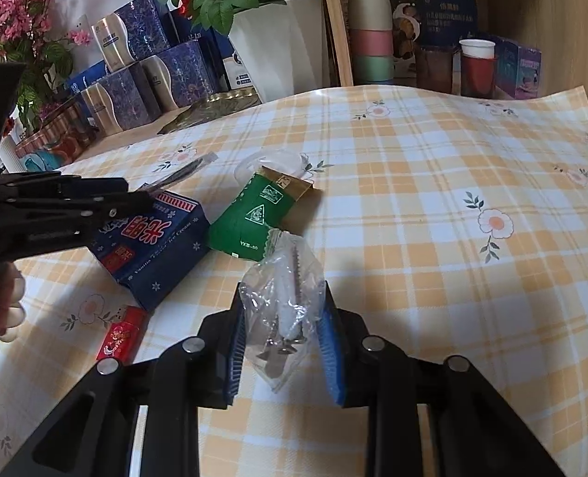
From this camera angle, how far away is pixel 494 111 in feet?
1.008

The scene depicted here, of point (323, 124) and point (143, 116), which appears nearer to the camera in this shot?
point (323, 124)

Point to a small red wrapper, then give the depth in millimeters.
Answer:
(122, 334), 155 millimeters

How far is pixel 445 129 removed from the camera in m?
0.276

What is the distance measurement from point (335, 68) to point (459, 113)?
0.727 ft

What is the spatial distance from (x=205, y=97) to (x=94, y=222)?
0.593 meters

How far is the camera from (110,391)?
5.4cm

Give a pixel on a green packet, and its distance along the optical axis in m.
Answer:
[253,216], 0.184 m

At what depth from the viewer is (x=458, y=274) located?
157 millimetres

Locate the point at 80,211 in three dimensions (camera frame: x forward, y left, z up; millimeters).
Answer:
(130, 122, 14)

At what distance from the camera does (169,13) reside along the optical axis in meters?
0.480

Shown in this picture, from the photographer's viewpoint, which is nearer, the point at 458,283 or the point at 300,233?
the point at 458,283

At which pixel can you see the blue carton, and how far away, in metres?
[156,243], 0.172 metres

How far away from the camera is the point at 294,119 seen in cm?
35.9

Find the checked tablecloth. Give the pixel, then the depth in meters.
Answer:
(467, 248), 0.168 meters

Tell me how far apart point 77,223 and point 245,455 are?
5.79 inches

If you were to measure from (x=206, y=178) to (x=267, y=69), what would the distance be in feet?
0.738

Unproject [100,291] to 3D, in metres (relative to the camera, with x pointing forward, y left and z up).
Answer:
(0.200, 0.163, -0.047)

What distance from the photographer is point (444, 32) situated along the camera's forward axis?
460 millimetres

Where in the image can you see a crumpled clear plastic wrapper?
(281, 295)

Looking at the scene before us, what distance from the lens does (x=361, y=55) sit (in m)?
0.361

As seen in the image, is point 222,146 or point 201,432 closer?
point 201,432

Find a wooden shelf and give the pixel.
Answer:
[525,2]
